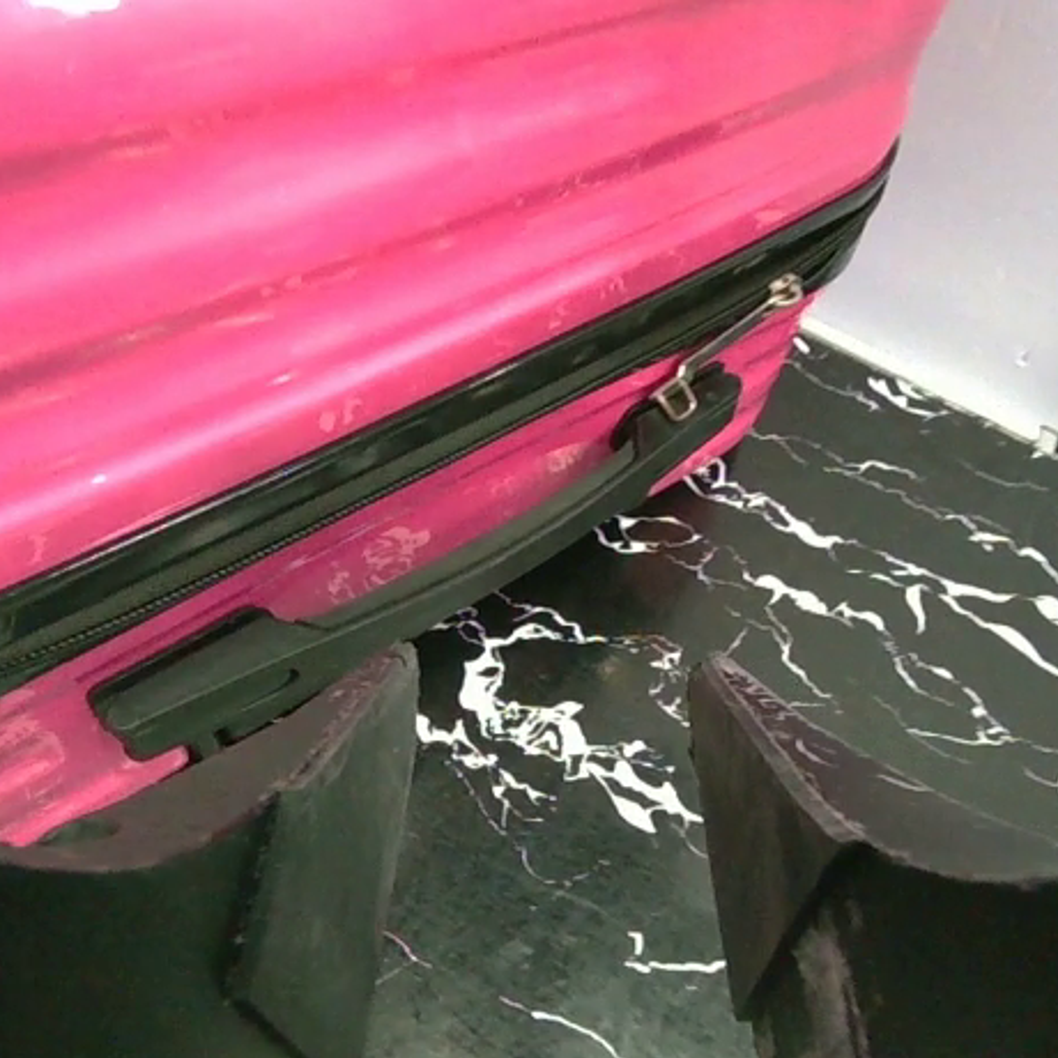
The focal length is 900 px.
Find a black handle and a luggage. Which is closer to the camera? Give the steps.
Black handle: at (208, 691), depth ≈ 21.6 cm
Luggage: at (261, 323), depth ≈ 15.8 cm
Depths: 15.8 < 21.6
Answer: luggage
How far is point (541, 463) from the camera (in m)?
0.27
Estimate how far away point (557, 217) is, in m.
0.19
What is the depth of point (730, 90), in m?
0.20
